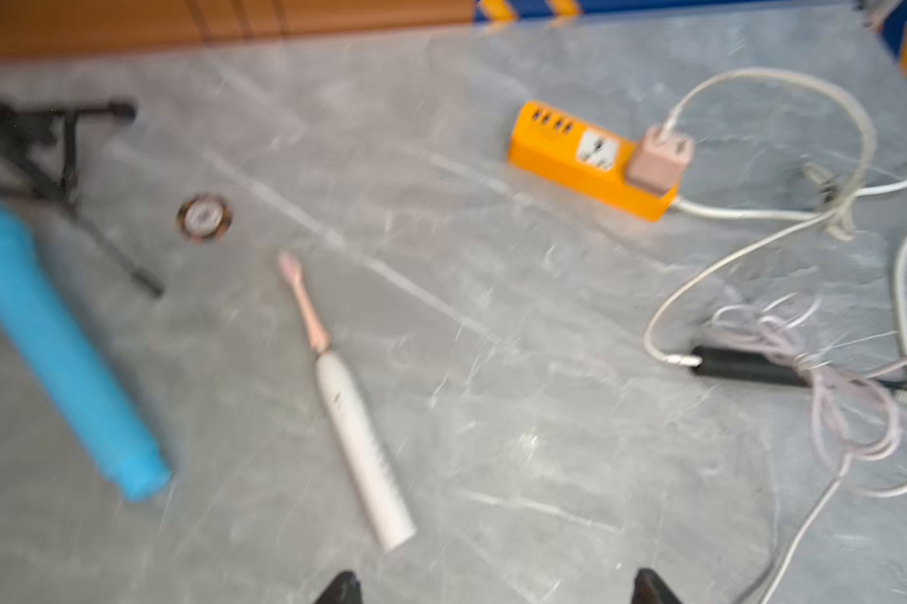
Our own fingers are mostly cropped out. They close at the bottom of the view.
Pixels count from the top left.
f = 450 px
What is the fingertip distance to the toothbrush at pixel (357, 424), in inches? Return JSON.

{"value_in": 9.4}

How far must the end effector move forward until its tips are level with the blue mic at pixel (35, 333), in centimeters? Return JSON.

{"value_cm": 19.6}

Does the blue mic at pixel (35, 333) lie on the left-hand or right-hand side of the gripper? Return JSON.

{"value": "left"}

